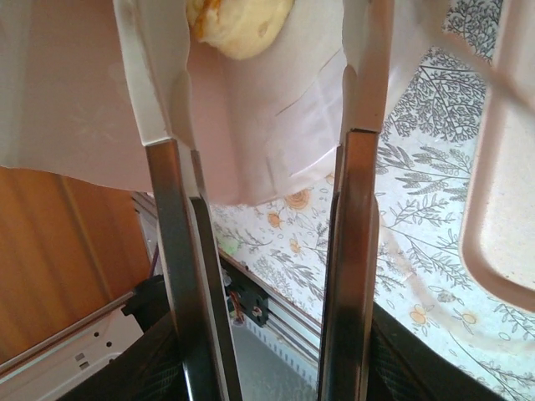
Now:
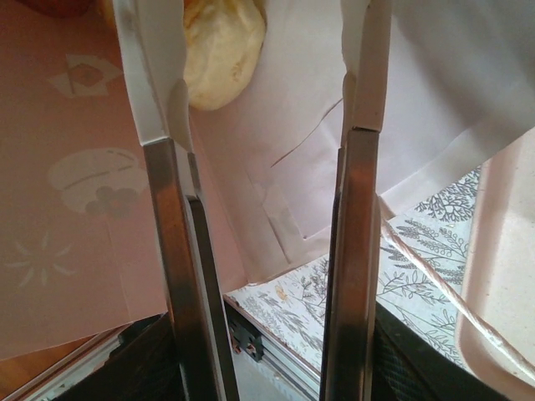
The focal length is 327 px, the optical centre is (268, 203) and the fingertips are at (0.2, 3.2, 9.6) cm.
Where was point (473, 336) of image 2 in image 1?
[474, 247]
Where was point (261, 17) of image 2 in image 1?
out of view
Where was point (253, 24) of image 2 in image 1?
out of view
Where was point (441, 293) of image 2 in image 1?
[447, 213]
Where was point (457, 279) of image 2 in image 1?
[462, 196]
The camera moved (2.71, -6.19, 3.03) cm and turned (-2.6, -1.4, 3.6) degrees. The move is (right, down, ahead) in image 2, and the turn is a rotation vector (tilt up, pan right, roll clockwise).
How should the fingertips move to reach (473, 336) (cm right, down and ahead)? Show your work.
Match in image 1: (474, 247)
Lens distortion: small
With the camera's turn undone = (474, 247) rotated by (2.6, 1.4, -3.6) degrees = (486, 219)
Disparity in y = 219 - 336 = -117 px
Pixels from centre = 219 - 203 = 16 px
Depth = (focal length * move down - pixels from centre * move ahead) / disparity = (327 * (-6.19) - 16 * 3.03) / (-117) = (-2024.13 - 48.48) / (-117) = -2072.61 / (-117) = 17.7 cm
Right of the camera: about 11.3 cm
Down from the camera: about 7.3 cm
Offset = (right, down, depth) - fingertips = (11.3, 7.3, 17.7) - (0.2, 3.2, 9.6) = (11.1, 4.1, 8.1) cm
Between the fingers? no
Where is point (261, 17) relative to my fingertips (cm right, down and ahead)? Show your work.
Match in image 1: out of view, so can't triangulate
Depth: about 17.2 cm
Right of the camera = (x - centre x) * depth / focal length = (261 - 268) * 17.2 / 327 = -0.4 cm
Down from the camera = (y - centre y) * depth / focal length = (17 - 203) * 17.2 / 327 = -9.8 cm
Offset = (right, down, depth) - fingertips = (-0.4, -9.8, 17.2) - (0.2, 3.2, 9.6) = (-0.6, -13.0, 7.6) cm
Between the fingers? no
